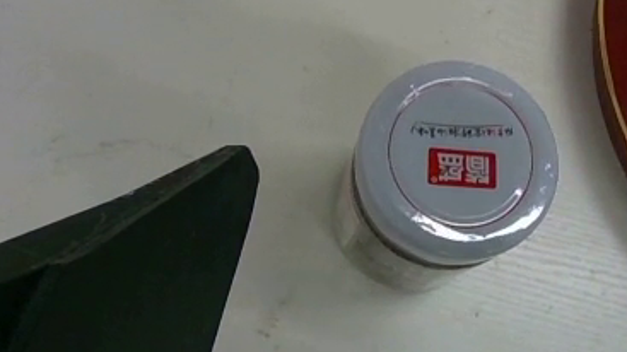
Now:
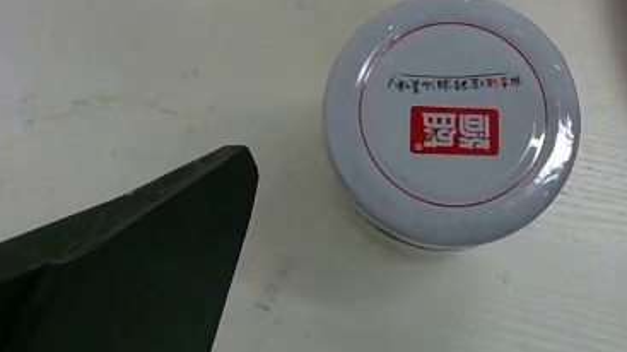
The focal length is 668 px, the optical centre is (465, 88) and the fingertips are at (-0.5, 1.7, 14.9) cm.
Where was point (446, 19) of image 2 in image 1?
[456, 81]
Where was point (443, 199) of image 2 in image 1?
[453, 221]
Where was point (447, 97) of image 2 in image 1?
[456, 142]
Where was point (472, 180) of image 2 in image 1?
[475, 207]
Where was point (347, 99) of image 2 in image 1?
[379, 140]
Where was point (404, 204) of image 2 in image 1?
[422, 223]
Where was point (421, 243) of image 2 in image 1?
[431, 258]
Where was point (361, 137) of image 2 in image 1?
[389, 169]
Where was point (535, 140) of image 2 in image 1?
[523, 179]
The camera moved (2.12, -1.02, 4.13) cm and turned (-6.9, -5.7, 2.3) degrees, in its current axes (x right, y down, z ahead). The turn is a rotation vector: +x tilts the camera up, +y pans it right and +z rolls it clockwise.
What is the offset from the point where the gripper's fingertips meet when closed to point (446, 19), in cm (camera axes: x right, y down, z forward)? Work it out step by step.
Same point in image 1: (456, 81)
Lens distortion: small
With the camera's turn undone = (456, 81) rotated by (6.9, 5.7, -2.3) degrees = (521, -1)
Disparity in x = 521 - 446 = 75 px
Pixels from centre = 521 - 465 = 56 px
Depth = (focal length * move right - pixels from centre * move ahead) / disparity = (668 * 2.12 - 56 * 4.13) / 75 = (1416.16 - 231.28) / 75 = 1184.88 / 75 = 15.8 cm
Right of the camera = (x - centre x) * depth / focal length = (446 - 465) * 15.8 / 668 = -0.4 cm
Down from the camera = (y - centre y) * depth / focal length = (19 - 88) * 15.8 / 668 = -1.6 cm
From the fingertips = (right, down, depth) - fingertips = (-0.4, -1.6, 15.8) - (-0.5, 1.7, 14.9) = (0.1, -3.3, 0.9) cm
Between the fingers? no
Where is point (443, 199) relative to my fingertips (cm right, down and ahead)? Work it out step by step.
Same point in image 1: (453, 221)
Lens distortion: small
With the camera's turn undone = (453, 221) rotated by (6.9, 5.7, -2.3) degrees = (523, 138)
Disparity in x = 523 - 443 = 80 px
Pixels from centre = 523 - 465 = 58 px
Depth = (focal length * move right - pixels from centre * move ahead) / disparity = (668 * 2.12 - 58 * 4.13) / 80 = (1416.16 - 239.54) / 80 = 1176.62 / 80 = 14.7 cm
Right of the camera = (x - centre x) * depth / focal length = (443 - 465) * 14.7 / 668 = -0.5 cm
Down from the camera = (y - centre y) * depth / focal length = (199 - 88) * 14.7 / 668 = 2.4 cm
From the fingertips = (right, down, depth) - fingertips = (-0.5, 2.4, 14.7) - (-0.5, 1.7, 14.9) = (0.0, 0.7, -0.2) cm
Between the fingers? yes
